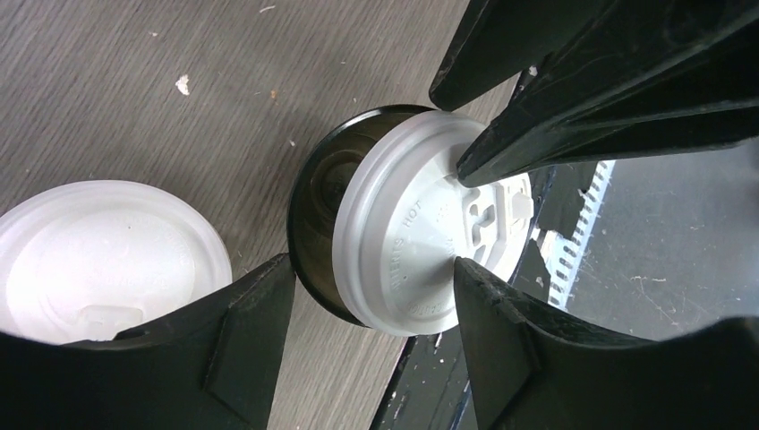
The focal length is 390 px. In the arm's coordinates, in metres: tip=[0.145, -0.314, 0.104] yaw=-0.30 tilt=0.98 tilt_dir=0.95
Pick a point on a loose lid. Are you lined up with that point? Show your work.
Loose lid: at (98, 252)
Spot straight below the gripper: (373, 263)
Error right in the picture ~ -0.097 m
Error up in the picture ~ 0.003 m
Picture right, in the arm's axes = (cos(yaw), sin(yaw)) = (cos(-0.30), sin(-0.30)) = (0.955, -0.296)
Picture up, in the arm's axes = (-sin(yaw), cos(yaw)) = (0.296, 0.955)
Move = error right * picture right + error up * picture up = -0.097 * (0.955, -0.296) + 0.003 * (0.296, 0.955) = (-0.092, 0.032) m
Goal = tip + move = (0.145, -0.314) + (-0.092, 0.032) = (0.053, -0.282) m
Distance to move = sqrt((-0.092)**2 + 0.032**2) = 0.097 m
Lined up (within 0.02 m)? 0.097 >= 0.02, so no
